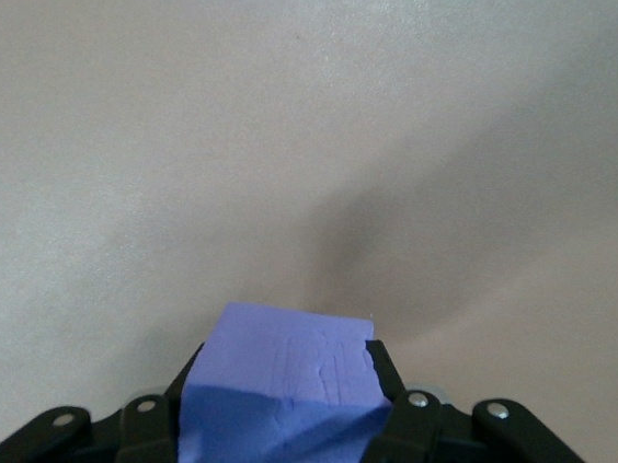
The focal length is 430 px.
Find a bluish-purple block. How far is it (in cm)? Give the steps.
Position in the image: (282, 386)
Edges: (186, 383), (377, 383)
Size in pixels = 377 - 186 = 191 px
Real size ~ 5.6 cm
Distance = focal length * real size / size in pixels = 430 * 5.6 / 191 = 12.6 cm
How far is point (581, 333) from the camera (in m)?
0.242
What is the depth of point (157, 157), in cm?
22.2
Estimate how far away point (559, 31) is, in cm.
21.5
